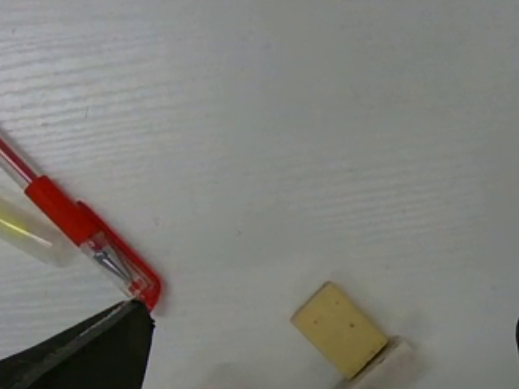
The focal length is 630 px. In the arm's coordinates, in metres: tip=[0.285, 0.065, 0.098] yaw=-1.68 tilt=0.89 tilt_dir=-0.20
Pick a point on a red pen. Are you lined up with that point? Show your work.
Red pen: at (76, 220)
Spot straight below the gripper: (308, 289)
Gap right in the picture ~ -0.087 m
Gap up in the picture ~ 0.028 m
Picture right, in the arm's axes = (cos(yaw), sin(yaw)) = (cos(-1.68), sin(-1.68)) = (-0.109, -0.994)
Picture up, in the arm's axes = (-sin(yaw), cos(yaw)) = (0.994, -0.109)
Move = gap right * picture right + gap up * picture up = -0.087 * (-0.109, -0.994) + 0.028 * (0.994, -0.109) = (0.037, 0.083) m
New position = tip + move = (0.285, 0.065) + (0.037, 0.083) = (0.322, 0.148) m
Length of the move = sqrt(0.037**2 + 0.083**2) = 0.091 m
Lined up (within 0.02 m)? 0.091 >= 0.02, so no
